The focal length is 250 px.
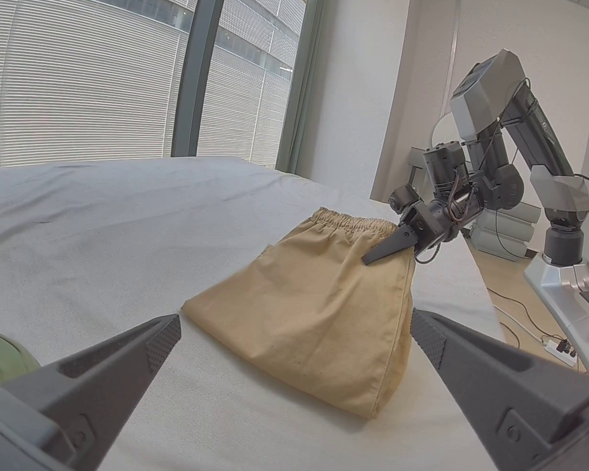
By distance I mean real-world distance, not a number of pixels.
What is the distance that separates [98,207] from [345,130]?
1.922 meters

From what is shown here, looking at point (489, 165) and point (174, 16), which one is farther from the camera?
point (174, 16)

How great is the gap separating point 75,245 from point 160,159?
36.56 inches

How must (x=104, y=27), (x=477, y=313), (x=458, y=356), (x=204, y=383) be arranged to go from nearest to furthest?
(x=458, y=356), (x=204, y=383), (x=477, y=313), (x=104, y=27)

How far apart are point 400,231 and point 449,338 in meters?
0.241

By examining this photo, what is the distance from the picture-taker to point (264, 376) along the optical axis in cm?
25.8

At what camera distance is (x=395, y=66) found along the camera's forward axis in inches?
64.47

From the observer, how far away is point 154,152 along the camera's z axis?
1280mm

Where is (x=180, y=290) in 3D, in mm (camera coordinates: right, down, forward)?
(-165, 84, 344)

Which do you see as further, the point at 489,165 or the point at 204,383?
the point at 489,165

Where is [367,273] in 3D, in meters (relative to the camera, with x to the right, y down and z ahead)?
(0.086, 0.047, 0.291)

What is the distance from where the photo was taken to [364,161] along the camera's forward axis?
78.32 inches

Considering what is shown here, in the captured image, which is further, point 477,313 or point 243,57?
point 243,57

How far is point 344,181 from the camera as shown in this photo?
210.8 centimetres

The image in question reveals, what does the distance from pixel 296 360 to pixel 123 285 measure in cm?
26.0

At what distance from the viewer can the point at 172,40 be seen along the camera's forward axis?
40.88 inches

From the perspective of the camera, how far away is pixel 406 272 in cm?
27.8

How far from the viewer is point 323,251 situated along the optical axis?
34.1 centimetres

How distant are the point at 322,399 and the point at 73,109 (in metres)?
1.368

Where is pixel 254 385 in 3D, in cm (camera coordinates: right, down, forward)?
(-4.1, 16.0, 24.4)

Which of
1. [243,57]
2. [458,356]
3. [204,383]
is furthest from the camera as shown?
[243,57]

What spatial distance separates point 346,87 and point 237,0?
3.671 ft

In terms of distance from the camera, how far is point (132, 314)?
0.276 meters
